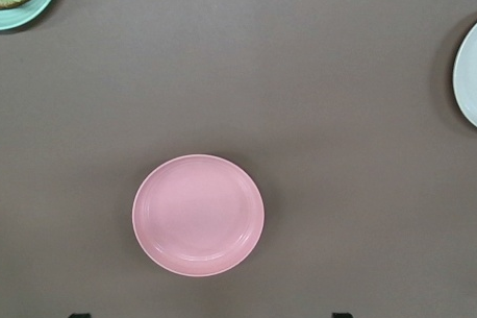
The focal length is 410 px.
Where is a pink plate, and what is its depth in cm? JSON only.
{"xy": [197, 216], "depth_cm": 63.0}
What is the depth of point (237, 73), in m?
0.58
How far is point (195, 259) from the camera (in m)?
0.64
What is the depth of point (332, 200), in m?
0.65
